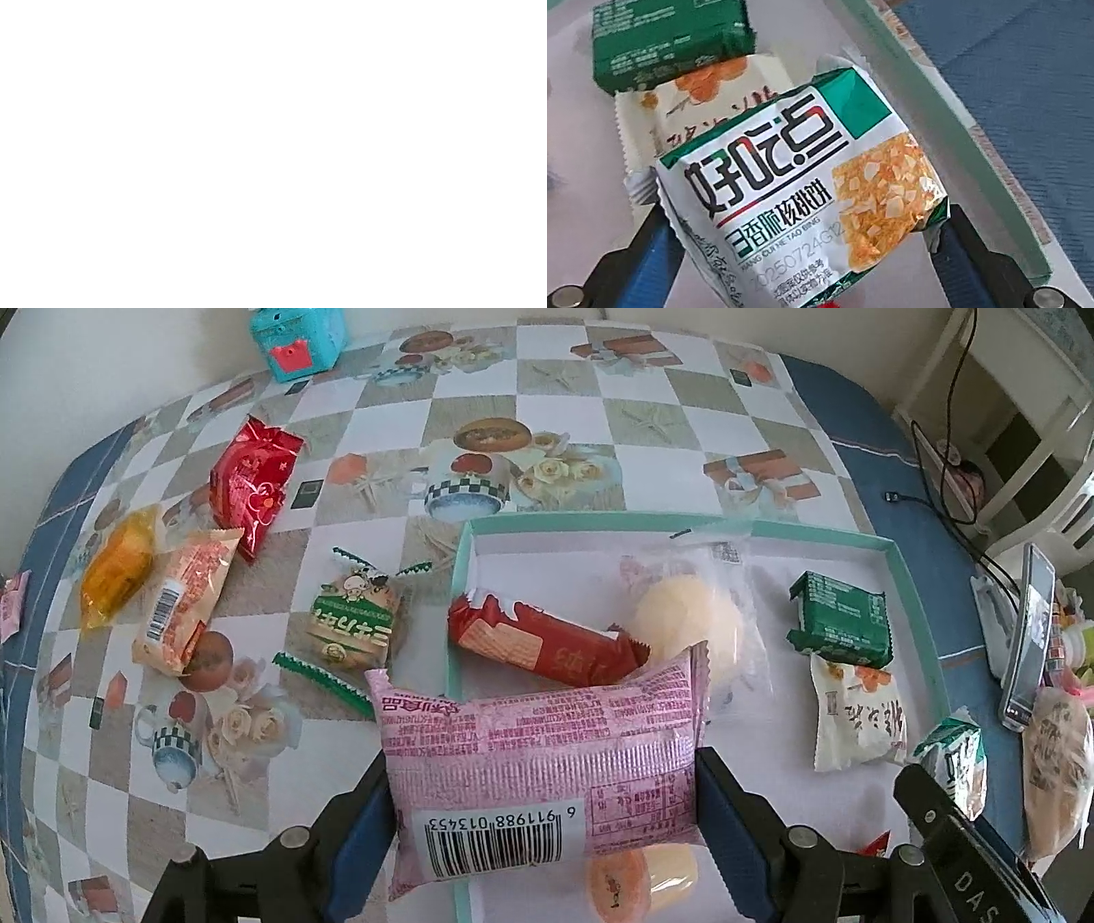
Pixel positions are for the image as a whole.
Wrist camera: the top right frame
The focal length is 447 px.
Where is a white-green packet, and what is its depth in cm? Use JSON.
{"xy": [802, 196], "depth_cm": 10.2}
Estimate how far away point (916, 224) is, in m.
0.102
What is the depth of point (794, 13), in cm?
20.9
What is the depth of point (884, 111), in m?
0.111
